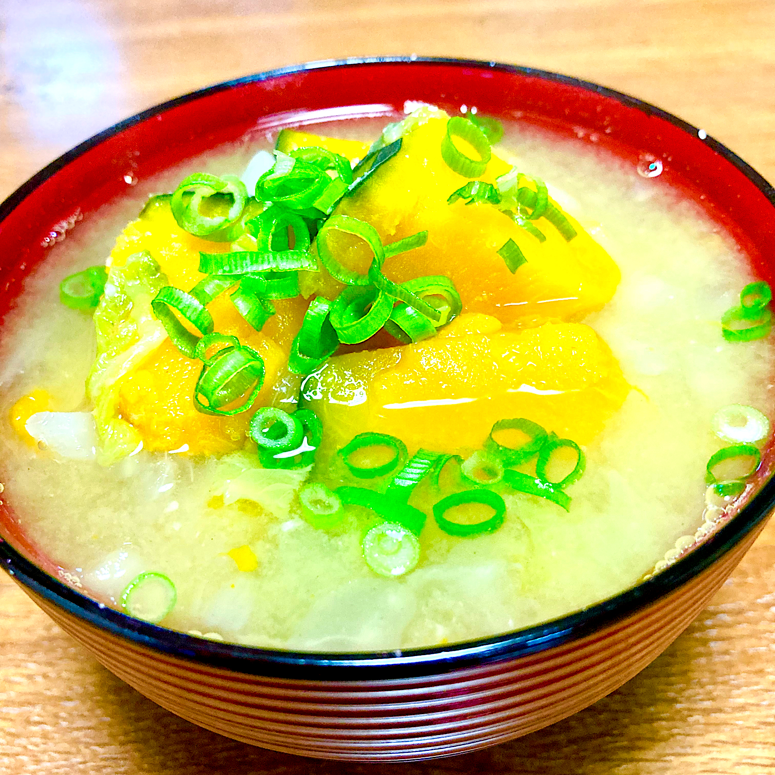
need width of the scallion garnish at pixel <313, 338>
0.6 cm
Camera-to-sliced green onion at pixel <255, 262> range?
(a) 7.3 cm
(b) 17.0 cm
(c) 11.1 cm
(b) 17.0 cm
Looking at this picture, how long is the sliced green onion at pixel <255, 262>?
1.6 cm
